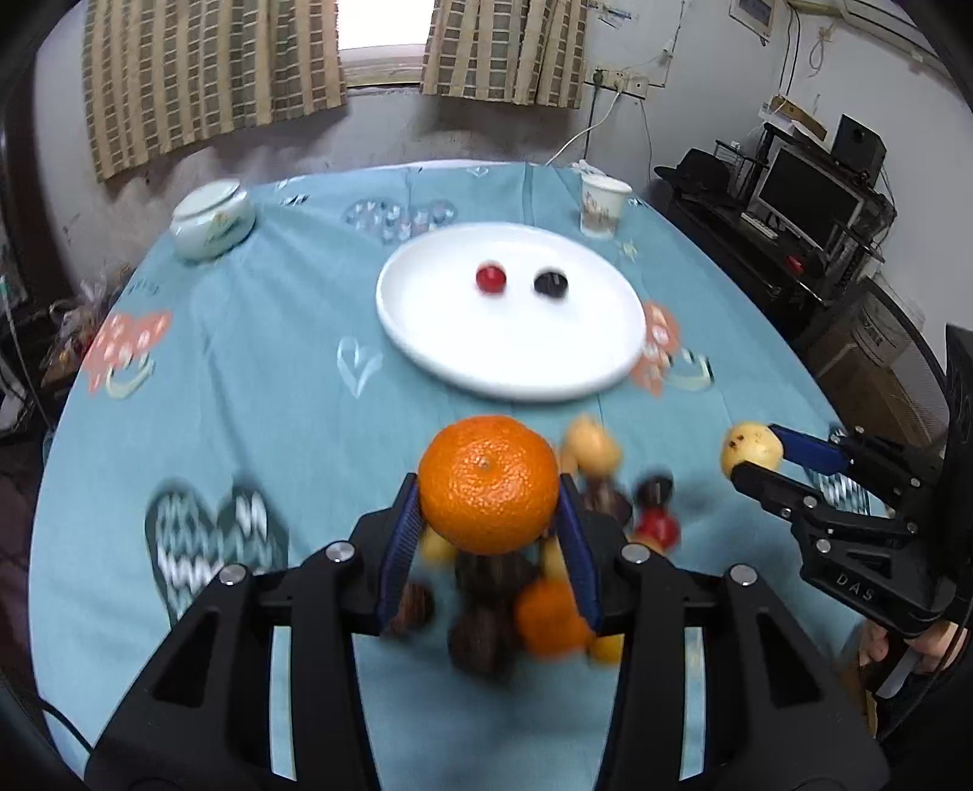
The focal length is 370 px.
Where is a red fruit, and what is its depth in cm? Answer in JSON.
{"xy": [491, 278], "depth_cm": 35.7}
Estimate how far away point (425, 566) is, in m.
0.207
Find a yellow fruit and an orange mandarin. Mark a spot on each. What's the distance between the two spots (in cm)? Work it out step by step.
Yellow fruit: pixel (751, 449), depth ≈ 15.3 cm
Orange mandarin: pixel (488, 484), depth ≈ 10.1 cm
Offset across the image ≈ 13.4 cm
Depth offset = 15.3 - 10.1 = 5.2 cm
Distance = sqrt(offset across the image^2 + depth offset^2) = sqrt(13.4^2 + 5.2^2) = 14.4 cm
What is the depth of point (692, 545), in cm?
22.6
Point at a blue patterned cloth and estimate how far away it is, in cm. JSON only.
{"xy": [244, 365], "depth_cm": 28.5}
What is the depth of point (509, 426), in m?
0.115
